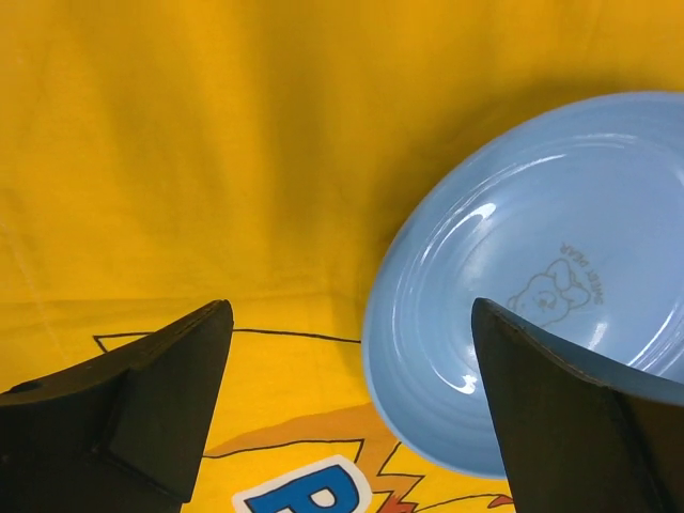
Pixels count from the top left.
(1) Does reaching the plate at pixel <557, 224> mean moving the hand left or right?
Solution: Right
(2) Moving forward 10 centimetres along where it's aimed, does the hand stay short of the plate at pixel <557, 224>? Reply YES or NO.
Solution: NO
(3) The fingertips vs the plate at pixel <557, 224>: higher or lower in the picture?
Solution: Lower
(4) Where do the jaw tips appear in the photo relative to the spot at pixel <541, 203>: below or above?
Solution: Below
